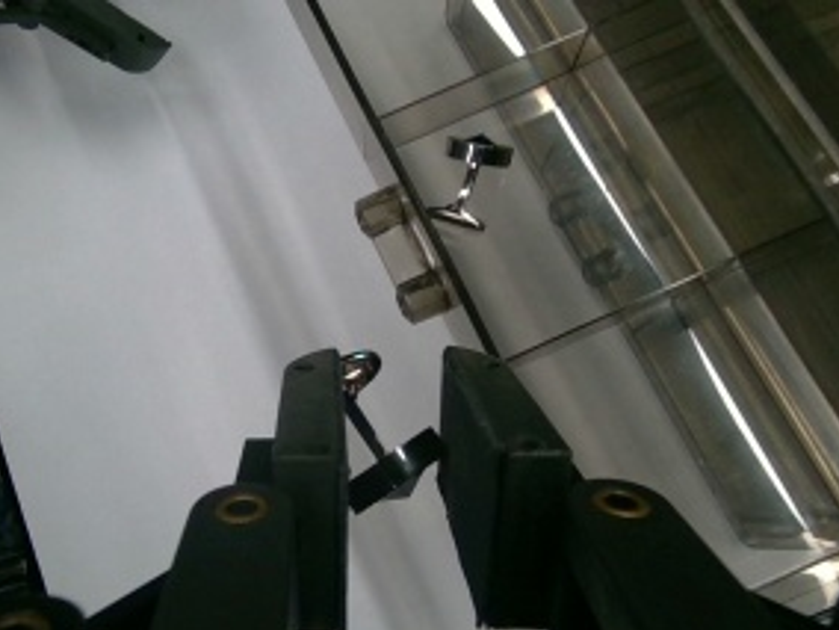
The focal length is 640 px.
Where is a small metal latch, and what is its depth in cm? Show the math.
Position in the image: (385, 214)
Edges: (375, 192), (434, 315)
Apparent size = sqrt((434 - 375)**2 + (315 - 192)**2) = 136 px
Physical size ~ 3.5 cm
Distance from the camera = focal length * physical size / apparent size = 640 * 3.5 / 136 = 16.5 cm
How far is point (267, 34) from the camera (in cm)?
27.6
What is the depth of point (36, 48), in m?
0.277
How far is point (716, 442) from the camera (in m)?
0.211
